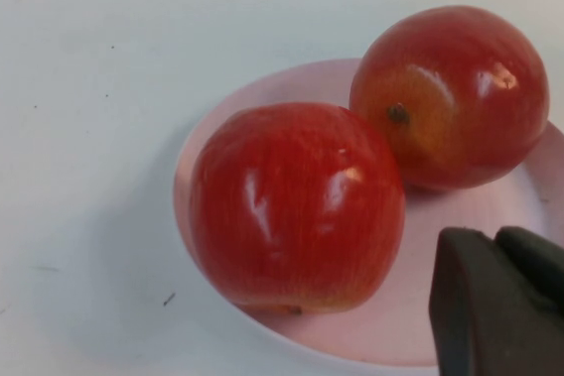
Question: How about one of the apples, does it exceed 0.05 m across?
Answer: yep

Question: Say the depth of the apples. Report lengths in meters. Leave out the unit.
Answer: 0.19

